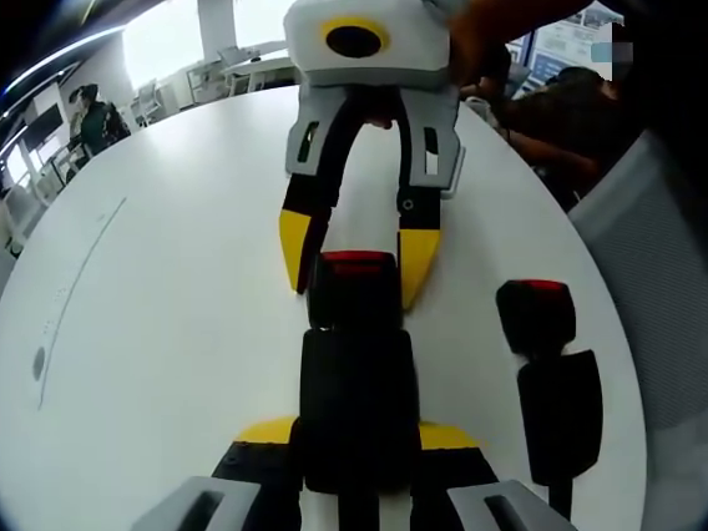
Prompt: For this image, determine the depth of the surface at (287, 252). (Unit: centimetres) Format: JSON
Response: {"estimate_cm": 15.1}

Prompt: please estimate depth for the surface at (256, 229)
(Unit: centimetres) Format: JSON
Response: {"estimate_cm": 20.0}

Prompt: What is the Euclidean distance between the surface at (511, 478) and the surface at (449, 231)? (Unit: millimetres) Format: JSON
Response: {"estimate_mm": 182}

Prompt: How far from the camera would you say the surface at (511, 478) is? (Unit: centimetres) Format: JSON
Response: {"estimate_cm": 9.1}

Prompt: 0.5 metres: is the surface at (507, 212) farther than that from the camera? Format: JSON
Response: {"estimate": false}

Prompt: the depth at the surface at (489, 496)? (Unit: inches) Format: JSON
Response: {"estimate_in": 1.6}

